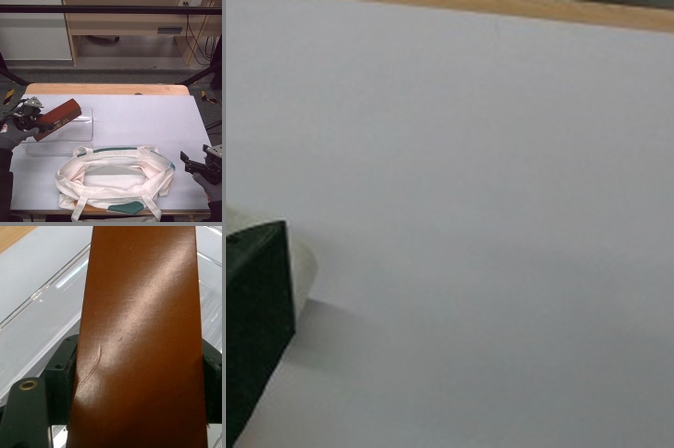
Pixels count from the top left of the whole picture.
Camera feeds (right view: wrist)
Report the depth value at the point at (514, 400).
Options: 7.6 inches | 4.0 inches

7.6 inches

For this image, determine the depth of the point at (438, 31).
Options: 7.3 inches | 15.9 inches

15.9 inches

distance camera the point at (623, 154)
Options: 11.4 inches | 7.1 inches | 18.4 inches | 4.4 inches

11.4 inches

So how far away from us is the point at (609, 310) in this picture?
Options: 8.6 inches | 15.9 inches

8.6 inches

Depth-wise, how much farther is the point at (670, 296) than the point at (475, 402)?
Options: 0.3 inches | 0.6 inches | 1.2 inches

1.2 inches

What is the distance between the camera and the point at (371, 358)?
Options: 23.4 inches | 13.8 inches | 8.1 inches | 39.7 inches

8.1 inches

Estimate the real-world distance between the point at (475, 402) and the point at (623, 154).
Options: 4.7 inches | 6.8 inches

6.8 inches

